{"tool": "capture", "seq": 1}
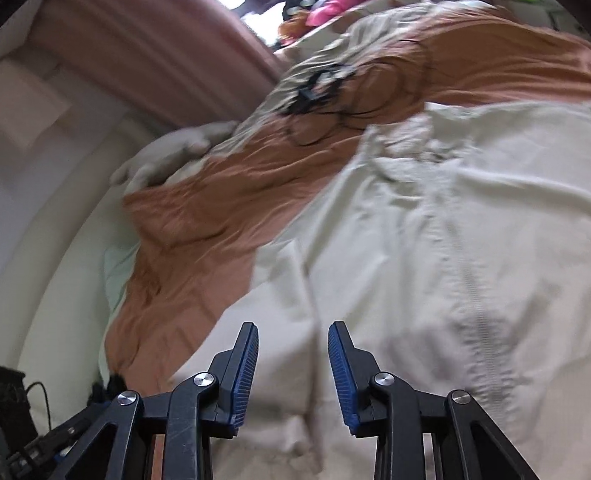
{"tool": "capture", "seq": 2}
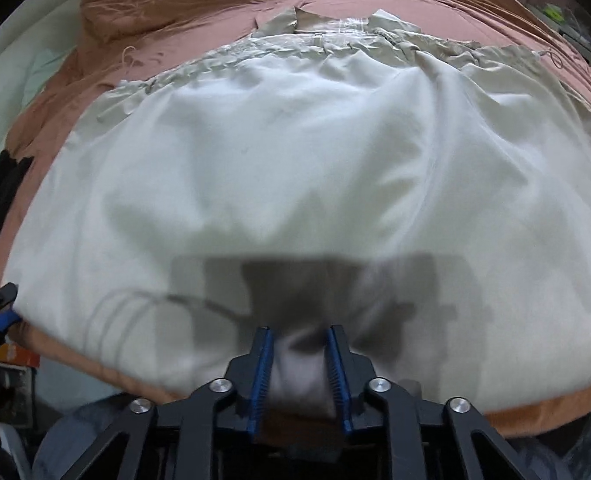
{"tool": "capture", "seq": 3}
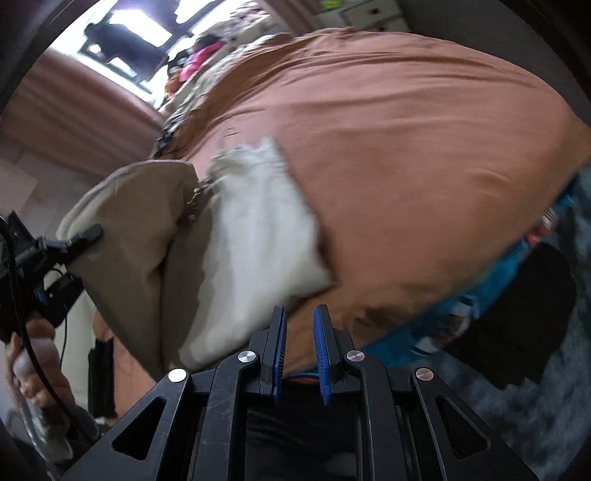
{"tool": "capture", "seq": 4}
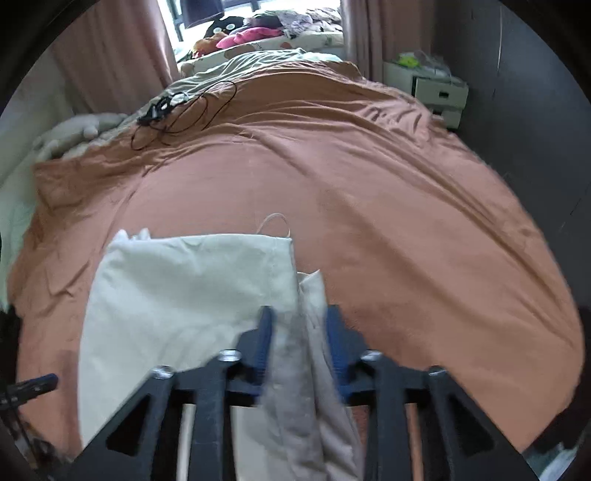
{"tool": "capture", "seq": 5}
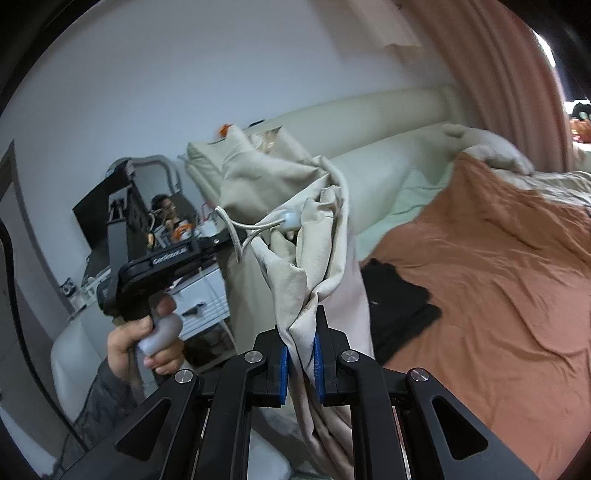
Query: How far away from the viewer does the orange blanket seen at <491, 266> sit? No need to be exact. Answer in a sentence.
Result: In camera coordinates, the orange blanket seen at <491, 266> has a depth of 50cm.
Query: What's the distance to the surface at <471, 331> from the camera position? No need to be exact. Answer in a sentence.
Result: The camera's distance to the surface at <471, 331> comes out to 38cm.
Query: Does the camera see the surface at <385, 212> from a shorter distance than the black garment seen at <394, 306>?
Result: no
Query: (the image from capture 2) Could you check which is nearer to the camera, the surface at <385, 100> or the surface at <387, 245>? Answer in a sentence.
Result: Of the surface at <385, 100> and the surface at <387, 245>, the shallower in depth is the surface at <387, 245>.
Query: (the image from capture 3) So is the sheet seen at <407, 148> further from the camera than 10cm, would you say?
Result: yes
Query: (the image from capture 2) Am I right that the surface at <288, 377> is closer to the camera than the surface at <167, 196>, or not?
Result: yes
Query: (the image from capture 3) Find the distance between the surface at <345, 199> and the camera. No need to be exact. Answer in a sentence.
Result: The surface at <345, 199> sits 21cm from the camera.
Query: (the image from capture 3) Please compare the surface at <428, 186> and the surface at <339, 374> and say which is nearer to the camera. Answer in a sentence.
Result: Comparing how far the surface at <428, 186> and the surface at <339, 374> are from the camera, the nearer is the surface at <339, 374>.
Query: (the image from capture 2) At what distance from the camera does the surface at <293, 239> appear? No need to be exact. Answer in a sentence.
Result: The camera sees the surface at <293, 239> at a depth of 12cm.
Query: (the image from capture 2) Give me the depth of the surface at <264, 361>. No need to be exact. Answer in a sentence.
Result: From the lens, the surface at <264, 361> is about 9cm away.
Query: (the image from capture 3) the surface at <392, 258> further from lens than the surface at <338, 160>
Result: no
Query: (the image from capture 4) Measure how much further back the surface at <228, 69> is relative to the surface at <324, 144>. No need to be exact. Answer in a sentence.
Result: Relative to the camera, the surface at <228, 69> is deeper than the surface at <324, 144> by 40cm.
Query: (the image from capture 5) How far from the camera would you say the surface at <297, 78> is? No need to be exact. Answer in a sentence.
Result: The estimated depth of the surface at <297, 78> from the camera is 92cm.
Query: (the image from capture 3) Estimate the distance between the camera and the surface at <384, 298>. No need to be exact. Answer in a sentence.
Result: In camera coordinates, the surface at <384, 298> has a depth of 16cm.
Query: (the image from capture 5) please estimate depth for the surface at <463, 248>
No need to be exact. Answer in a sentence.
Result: The surface at <463, 248> is at a depth of 62cm.
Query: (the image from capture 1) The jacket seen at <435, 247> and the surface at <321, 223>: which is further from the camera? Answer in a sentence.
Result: In terms of distance to the camera, between the jacket seen at <435, 247> and the surface at <321, 223> the larger belongs to the surface at <321, 223>.
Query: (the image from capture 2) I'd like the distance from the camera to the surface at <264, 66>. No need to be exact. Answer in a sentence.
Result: Relative to the camera, the surface at <264, 66> sits at a depth of 22cm.
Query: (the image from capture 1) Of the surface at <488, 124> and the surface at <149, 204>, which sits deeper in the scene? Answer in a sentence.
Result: Comparing the surface at <149, 204> and the surface at <488, 124>, the more distant object is the surface at <149, 204>.
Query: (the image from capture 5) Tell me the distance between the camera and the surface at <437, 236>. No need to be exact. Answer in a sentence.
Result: The range from the camera to the surface at <437, 236> is 72cm.
